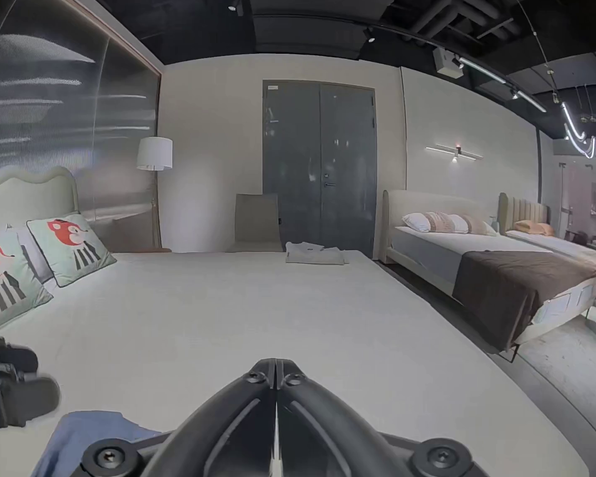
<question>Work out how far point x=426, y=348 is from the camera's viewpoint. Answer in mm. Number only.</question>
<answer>471</answer>
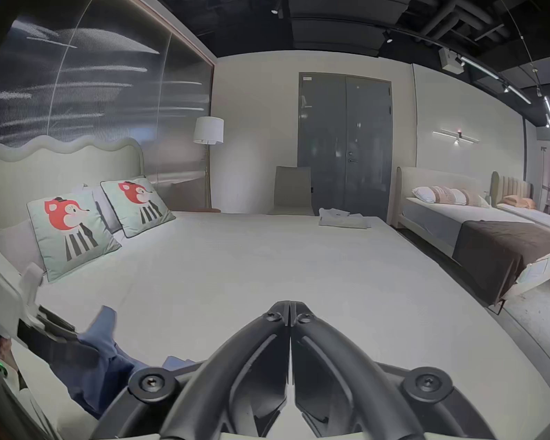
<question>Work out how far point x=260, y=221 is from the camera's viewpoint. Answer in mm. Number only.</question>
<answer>1217</answer>
